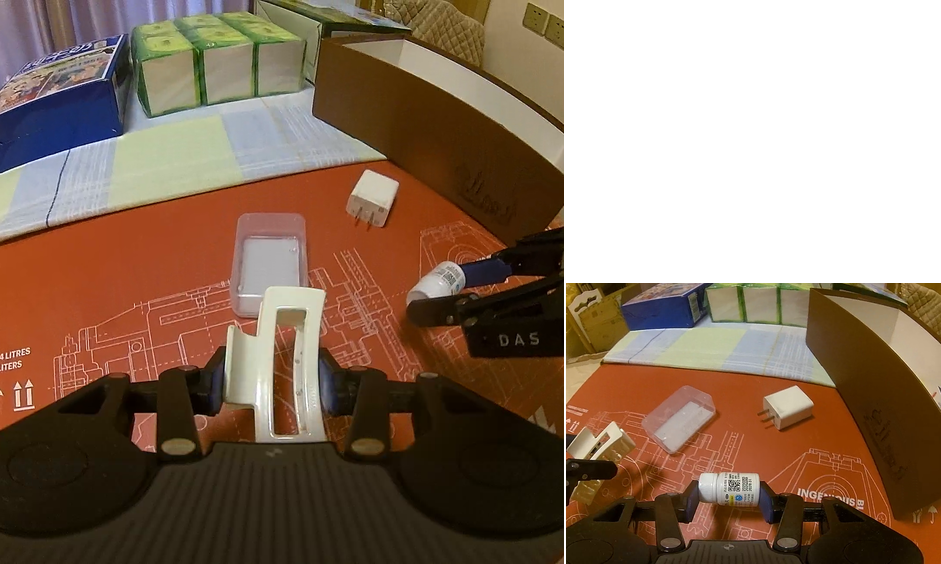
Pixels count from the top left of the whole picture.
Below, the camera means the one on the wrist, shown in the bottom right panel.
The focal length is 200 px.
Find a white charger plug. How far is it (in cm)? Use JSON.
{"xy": [787, 406], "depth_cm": 22.4}
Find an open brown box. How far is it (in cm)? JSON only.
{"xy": [875, 386], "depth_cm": 17.0}
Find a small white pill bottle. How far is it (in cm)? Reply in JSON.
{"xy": [729, 488], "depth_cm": 12.7}
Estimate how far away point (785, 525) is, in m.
0.068
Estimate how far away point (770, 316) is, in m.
0.376
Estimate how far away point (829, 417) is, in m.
0.238
